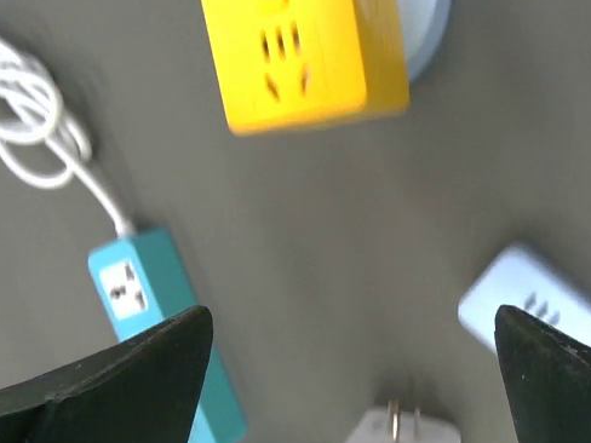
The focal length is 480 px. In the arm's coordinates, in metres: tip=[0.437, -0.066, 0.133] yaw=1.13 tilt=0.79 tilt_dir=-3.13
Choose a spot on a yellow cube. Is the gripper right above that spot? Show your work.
Yellow cube: at (302, 39)
Where the gripper would land: (441, 253)
Offset right in the image ≈ -0.031 m
Offset up in the image ≈ 0.089 m
Image right, in the arm's axes = (cos(yaw), sin(yaw)) = (cos(1.13), sin(1.13)) = (0.427, 0.904)
Image up, in the arm's axes = (-sin(yaw), cos(yaw)) = (-0.904, 0.427)
Move = offset right · image right + offset up · image up = -0.031 · (0.427, 0.904) + 0.089 · (-0.904, 0.427) = (-0.094, 0.010) m
Target = tip + move = (0.437, -0.066) + (-0.094, 0.010) = (0.343, -0.056) m
Length of the move = √((-0.094)² + 0.010²) = 0.095 m
Lined up (within 0.02 m)? 0.095 ≥ 0.02, so no
